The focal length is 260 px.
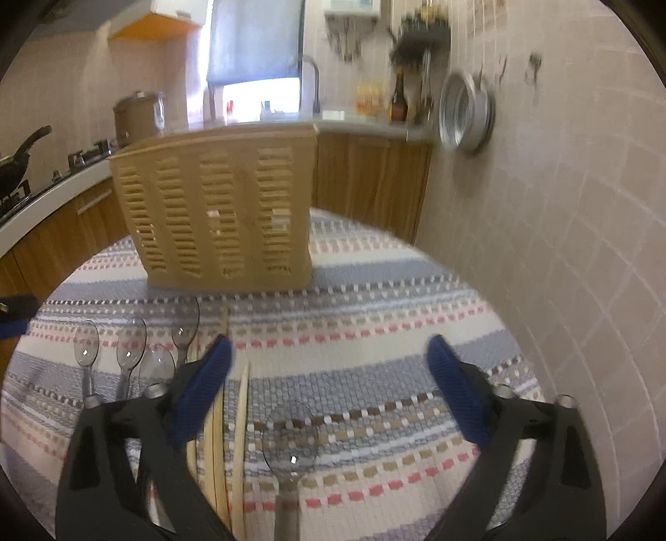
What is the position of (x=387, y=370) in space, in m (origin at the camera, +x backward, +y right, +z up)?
(-0.183, 0.042, -0.076)

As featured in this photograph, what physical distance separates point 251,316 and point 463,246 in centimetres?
68.5

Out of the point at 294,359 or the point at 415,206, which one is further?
the point at 415,206

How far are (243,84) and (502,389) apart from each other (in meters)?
1.928

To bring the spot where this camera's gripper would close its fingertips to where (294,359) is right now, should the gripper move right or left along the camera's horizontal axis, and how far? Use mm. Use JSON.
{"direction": "left", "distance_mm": 30}

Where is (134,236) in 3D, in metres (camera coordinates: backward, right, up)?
(-0.192, -0.192, 0.034)

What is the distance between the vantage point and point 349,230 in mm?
341

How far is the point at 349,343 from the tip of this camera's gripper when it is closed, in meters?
0.077

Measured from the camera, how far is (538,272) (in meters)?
0.352

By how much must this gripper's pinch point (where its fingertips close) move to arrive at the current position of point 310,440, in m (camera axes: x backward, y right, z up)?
(-0.008, -0.015, -0.071)

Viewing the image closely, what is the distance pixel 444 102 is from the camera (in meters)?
0.659

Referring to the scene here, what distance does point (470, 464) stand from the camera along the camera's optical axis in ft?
0.387

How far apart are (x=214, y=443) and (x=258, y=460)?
0.030 meters

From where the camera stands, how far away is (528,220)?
0.388m

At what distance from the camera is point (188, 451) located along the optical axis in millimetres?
113

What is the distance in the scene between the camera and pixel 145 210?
0.572ft

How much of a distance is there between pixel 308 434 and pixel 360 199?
3.761 feet

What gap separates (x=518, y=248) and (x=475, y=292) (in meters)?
0.282

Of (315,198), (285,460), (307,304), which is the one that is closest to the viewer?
(285,460)

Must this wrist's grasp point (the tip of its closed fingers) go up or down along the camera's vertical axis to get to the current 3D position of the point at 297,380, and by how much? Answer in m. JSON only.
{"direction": "down", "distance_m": 0.042}

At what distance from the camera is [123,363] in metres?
0.153

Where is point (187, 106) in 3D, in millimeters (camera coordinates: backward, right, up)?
(-1177, -918, 1041)

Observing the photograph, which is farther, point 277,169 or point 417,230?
point 417,230

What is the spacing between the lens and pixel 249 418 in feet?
0.473

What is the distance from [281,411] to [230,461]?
0.050 metres

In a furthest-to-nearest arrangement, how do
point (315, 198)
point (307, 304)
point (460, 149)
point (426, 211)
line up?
point (315, 198) → point (426, 211) → point (460, 149) → point (307, 304)

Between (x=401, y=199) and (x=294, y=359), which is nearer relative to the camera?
(x=294, y=359)
